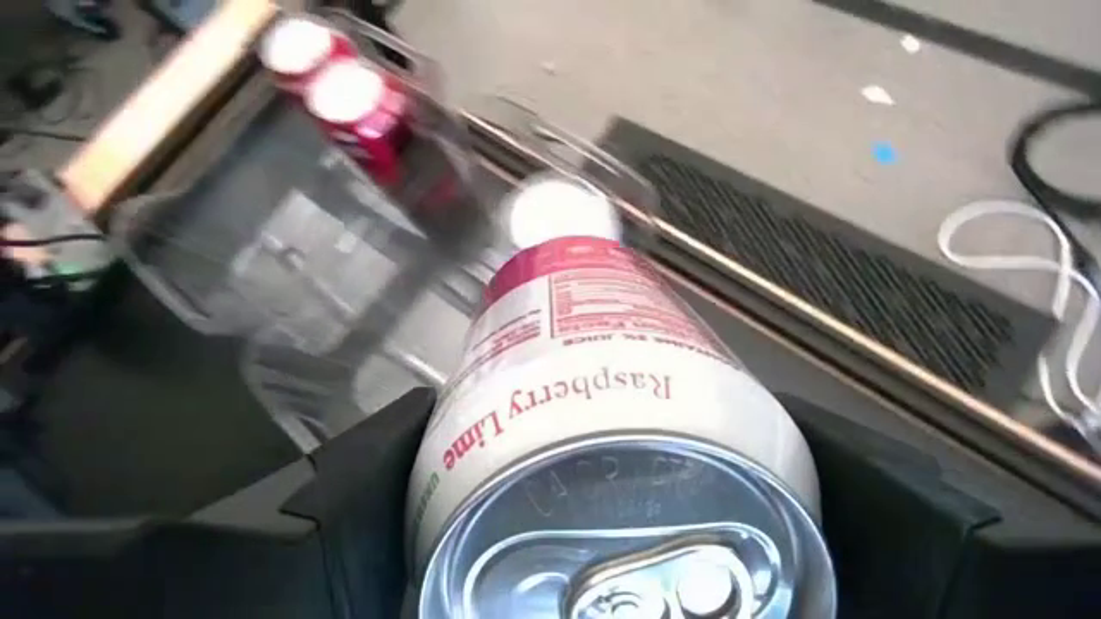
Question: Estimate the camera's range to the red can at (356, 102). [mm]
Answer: 373

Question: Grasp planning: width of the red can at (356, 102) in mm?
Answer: 75

